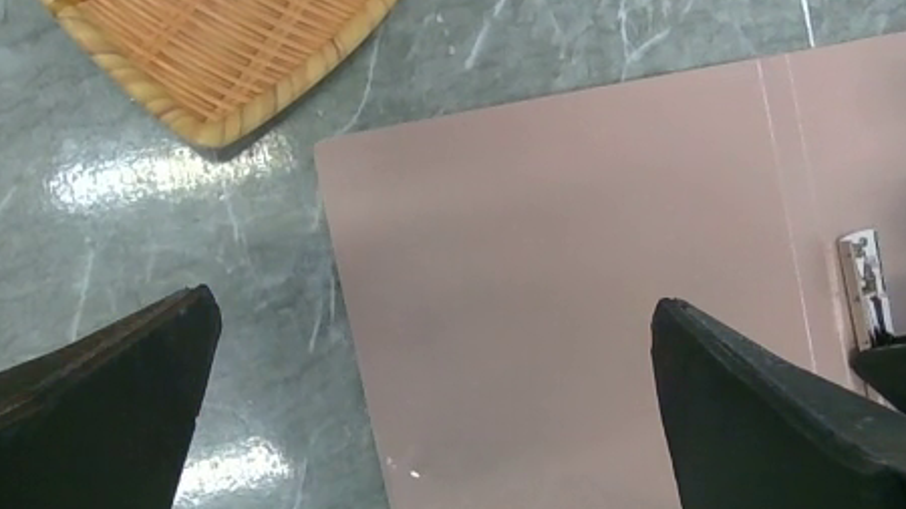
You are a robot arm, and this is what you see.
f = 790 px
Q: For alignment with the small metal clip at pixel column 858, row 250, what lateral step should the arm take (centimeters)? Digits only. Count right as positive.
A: 22.0
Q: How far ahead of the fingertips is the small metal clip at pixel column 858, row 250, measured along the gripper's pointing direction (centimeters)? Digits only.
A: 18.0
